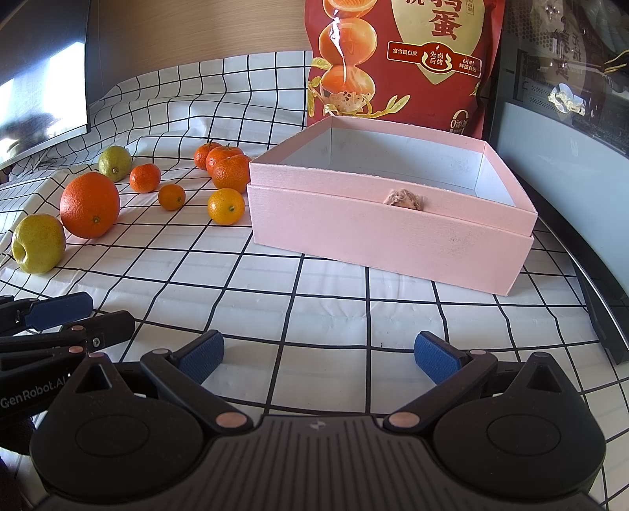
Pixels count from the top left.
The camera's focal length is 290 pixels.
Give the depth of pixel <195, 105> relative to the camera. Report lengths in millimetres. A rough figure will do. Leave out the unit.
399
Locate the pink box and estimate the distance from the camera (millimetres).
<389, 236>, 186 mm
